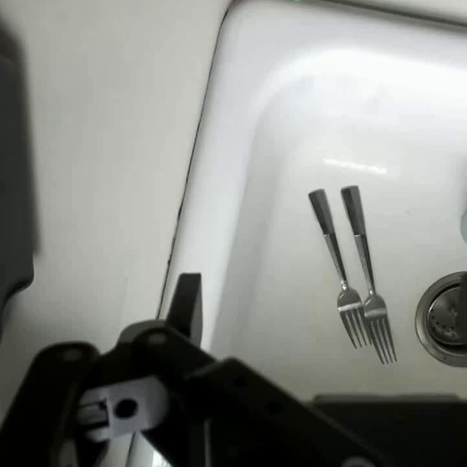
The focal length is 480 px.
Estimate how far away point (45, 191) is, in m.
0.380
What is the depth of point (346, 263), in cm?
56.7
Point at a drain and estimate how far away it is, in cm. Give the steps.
Location: (438, 333)
Edge pixels: (437, 281), (450, 364)
Apparent span = sqrt((450 - 437)^2 + (364 - 281)^2) = 84 px
True span ≈ 10.0 cm
Depth = focal length * true span / apparent span = 480 * 10.0 / 84 = 57.1 cm
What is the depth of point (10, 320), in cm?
38.9
